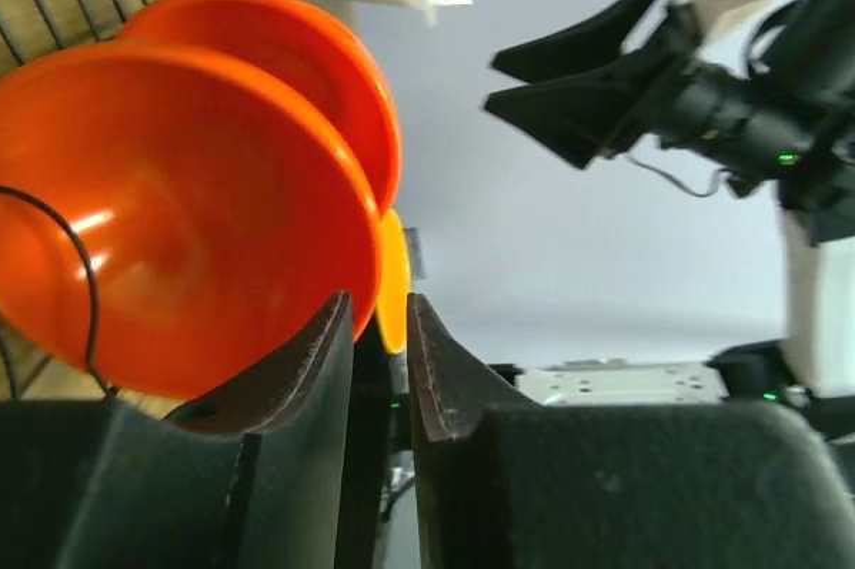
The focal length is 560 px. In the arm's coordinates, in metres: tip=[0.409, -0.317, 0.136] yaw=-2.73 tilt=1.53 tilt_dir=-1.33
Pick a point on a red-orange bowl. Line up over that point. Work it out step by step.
Red-orange bowl: at (219, 204)
Where the gripper would land: (76, 333)
Gap right in the image ≈ 0.005 m
Gap up in the image ≈ 0.044 m
Image right, in the arm's axes = (cos(yaw), sin(yaw)) = (cos(-2.73), sin(-2.73)) = (-0.916, -0.400)
Image up, in the arm's axes = (-sin(yaw), cos(yaw)) = (0.400, -0.916)
Move = gap right * image right + gap up * image up = 0.005 * (-0.916, -0.400) + 0.044 * (0.400, -0.916) = (0.013, -0.042) m
Target = tip + move = (0.409, -0.317) + (0.013, -0.042) = (0.422, -0.359) m
Length of the move = sqrt(0.013^2 + (-0.042)^2) = 0.044 m
Lined up before moving (within 0.02 m)? 0.044 >= 0.02, so no
